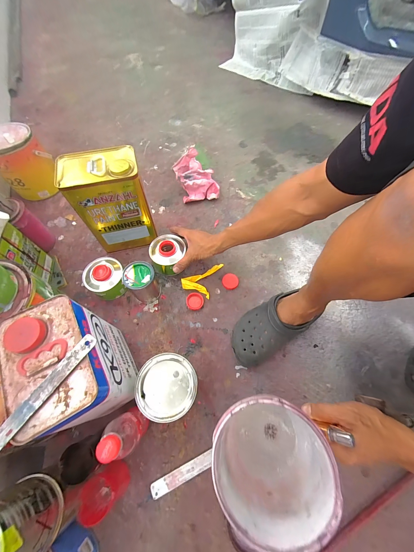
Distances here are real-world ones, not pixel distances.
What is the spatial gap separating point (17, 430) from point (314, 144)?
1.196 metres

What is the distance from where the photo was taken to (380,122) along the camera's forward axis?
20.0cm

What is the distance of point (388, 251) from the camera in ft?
0.571

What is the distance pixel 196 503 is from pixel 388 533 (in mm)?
356

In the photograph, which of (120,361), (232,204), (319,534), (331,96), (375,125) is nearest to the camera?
(319,534)

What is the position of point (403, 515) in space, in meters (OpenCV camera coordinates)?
(0.371, 0.452, 0.401)

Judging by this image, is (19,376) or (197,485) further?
(197,485)

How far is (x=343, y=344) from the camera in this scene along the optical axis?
537mm

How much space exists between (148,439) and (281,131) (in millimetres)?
1187

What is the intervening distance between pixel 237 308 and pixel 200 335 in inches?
4.84

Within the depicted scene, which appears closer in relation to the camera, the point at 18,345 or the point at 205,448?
the point at 18,345

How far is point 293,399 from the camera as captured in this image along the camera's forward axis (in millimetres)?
482

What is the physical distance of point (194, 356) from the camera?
51.9 cm

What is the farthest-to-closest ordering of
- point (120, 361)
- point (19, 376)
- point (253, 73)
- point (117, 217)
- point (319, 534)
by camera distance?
point (253, 73) > point (117, 217) > point (120, 361) > point (19, 376) > point (319, 534)

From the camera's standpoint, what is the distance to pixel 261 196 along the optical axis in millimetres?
763

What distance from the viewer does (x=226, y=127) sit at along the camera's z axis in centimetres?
94.5

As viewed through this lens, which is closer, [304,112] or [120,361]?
[120,361]

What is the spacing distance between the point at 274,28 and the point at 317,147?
67.7cm

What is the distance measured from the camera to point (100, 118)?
0.979 metres

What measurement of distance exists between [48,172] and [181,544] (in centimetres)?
100.7

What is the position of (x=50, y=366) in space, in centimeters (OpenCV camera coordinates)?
(-20.7, 11.9, 28.0)

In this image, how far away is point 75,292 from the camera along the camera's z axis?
0.594m

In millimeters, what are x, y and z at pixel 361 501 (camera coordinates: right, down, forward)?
(300, 438, 412)
